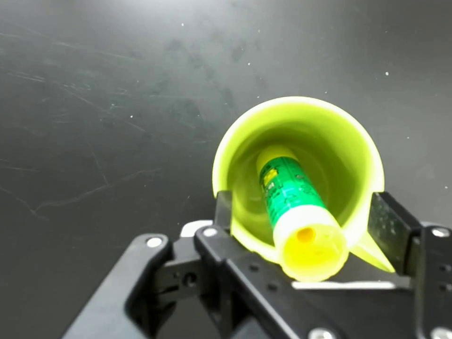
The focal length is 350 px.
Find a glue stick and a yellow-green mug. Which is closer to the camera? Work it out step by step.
Glue stick: at (310, 240), depth ≈ 15.4 cm
Yellow-green mug: at (301, 123), depth ≈ 19.9 cm
Comparison: 15.4 < 19.9
Closer to the camera: glue stick
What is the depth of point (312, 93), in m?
0.278
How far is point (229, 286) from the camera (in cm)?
9.6
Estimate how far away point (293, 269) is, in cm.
15.2
